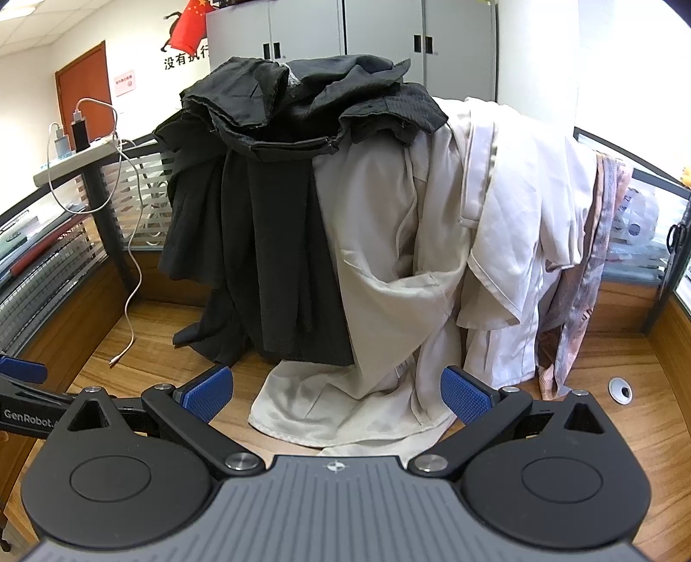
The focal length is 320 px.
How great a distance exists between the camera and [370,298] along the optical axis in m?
0.362

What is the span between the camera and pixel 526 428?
0.074 m

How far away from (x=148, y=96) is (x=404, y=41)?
256.9cm

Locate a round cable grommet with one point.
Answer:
(620, 390)

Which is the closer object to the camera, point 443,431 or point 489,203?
point 489,203

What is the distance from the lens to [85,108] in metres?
2.335

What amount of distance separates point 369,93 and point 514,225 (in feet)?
0.670

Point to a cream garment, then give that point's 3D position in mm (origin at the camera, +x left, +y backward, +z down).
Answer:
(388, 294), at (-55, -338, 5)

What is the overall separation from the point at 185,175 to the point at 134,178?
0.204 m

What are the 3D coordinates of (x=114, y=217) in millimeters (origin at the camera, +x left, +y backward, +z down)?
(461, -548, -151)

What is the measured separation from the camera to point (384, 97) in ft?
0.946

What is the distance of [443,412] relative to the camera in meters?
0.399

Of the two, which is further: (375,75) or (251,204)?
(251,204)

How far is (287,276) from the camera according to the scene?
15.01 inches

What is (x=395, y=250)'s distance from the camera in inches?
14.23

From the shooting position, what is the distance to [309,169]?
35.3 centimetres

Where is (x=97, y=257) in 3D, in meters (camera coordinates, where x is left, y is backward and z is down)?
(0.502, -0.547, -0.068)

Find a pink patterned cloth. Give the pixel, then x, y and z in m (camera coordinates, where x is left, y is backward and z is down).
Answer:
(582,294), at (-0.376, -0.392, 0.007)

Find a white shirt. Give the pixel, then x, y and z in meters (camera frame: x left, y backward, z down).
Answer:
(518, 225), at (-0.196, -0.306, -0.069)

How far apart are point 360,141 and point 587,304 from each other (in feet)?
1.369
